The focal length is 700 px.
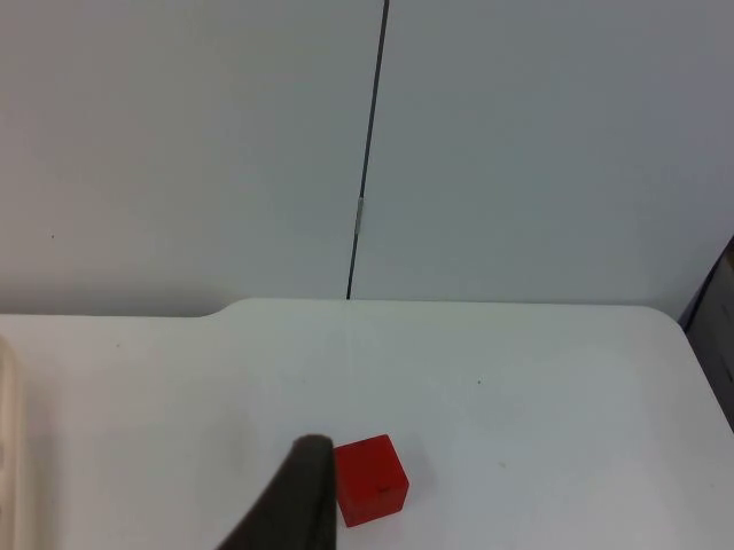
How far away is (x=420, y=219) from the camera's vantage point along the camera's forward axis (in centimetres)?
68.7

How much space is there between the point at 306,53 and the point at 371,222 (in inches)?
7.48

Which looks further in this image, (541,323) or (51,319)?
(541,323)

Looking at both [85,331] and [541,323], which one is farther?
[541,323]

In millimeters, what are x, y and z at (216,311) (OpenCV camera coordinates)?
(-164, 18, 765)

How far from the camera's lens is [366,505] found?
560mm

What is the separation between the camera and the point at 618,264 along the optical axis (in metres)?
0.761

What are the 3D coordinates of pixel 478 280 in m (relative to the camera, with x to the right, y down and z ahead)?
(0.124, -0.016, 0.762)

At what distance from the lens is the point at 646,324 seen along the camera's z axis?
2.602 ft

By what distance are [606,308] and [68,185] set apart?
1.899 feet

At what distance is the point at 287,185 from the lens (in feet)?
2.106

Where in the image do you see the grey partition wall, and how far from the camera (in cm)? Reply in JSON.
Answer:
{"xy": [516, 150], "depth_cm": 63.1}

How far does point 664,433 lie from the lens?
0.687 meters

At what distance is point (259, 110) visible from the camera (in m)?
0.581

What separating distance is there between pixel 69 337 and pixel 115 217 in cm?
13.3

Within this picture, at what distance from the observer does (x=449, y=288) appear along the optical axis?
2.521 feet

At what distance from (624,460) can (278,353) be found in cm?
34.7
